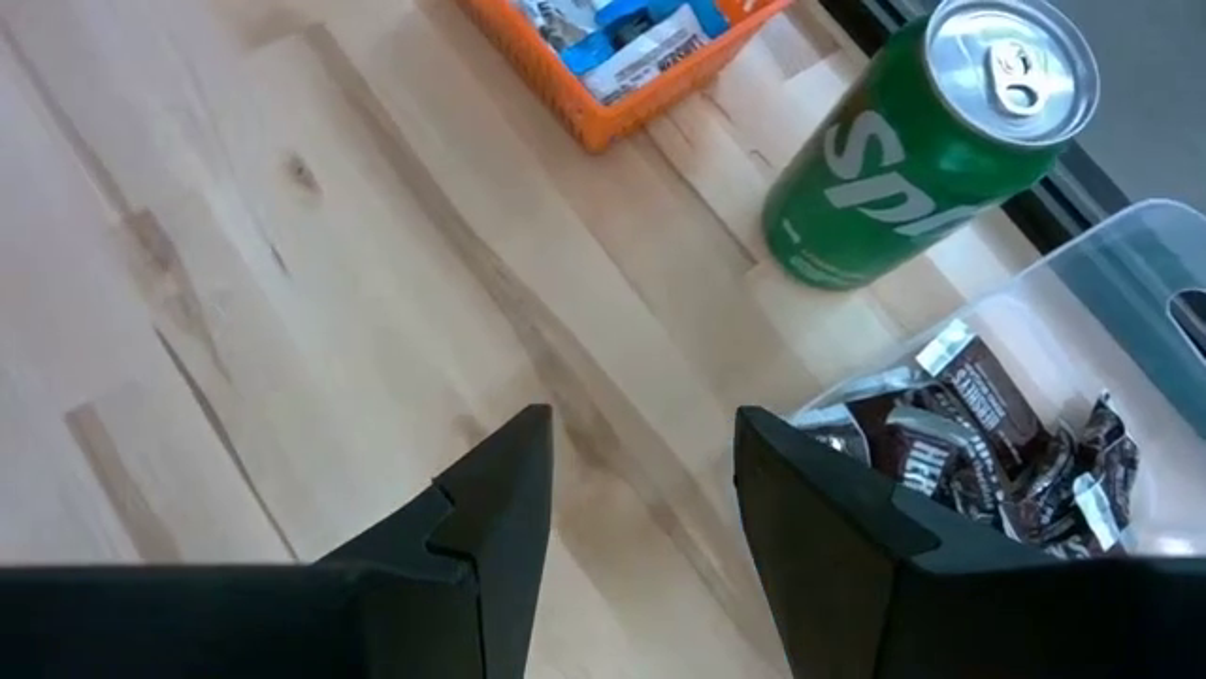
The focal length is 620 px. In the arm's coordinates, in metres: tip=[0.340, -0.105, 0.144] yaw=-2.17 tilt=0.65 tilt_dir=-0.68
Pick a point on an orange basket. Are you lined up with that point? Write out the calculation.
Orange basket: at (596, 123)
Spot straight below the gripper: (606, 486)
Gap right in the image ≈ -0.007 m
Gap up in the image ≈ 0.139 m
Image right, in the arm's axes = (cos(yaw), sin(yaw)) = (cos(-2.17), sin(-2.17)) = (-0.564, -0.826)
Image up, in the arm's axes = (-sin(yaw), cos(yaw)) = (0.826, -0.564)
Move = gap right · image right + gap up · image up = -0.007 · (-0.564, -0.826) + 0.139 · (0.826, -0.564) = (0.119, -0.073) m
New position = tip + move = (0.340, -0.105) + (0.119, -0.073) = (0.459, -0.178) m
Distance to move = √(0.119² + (-0.073)²) = 0.140 m
Lined up (within 0.02 m)? 0.140 ≥ 0.02, so no
